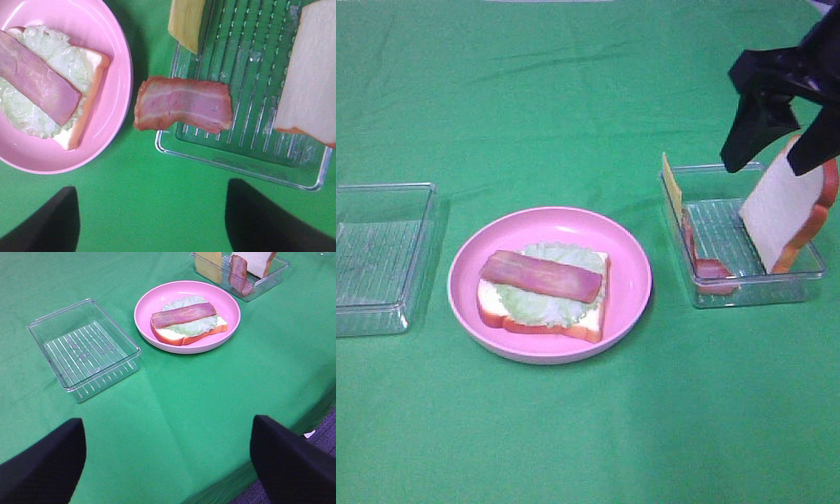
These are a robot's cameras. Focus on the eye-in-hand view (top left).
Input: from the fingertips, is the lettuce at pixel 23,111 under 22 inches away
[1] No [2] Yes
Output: [2] Yes
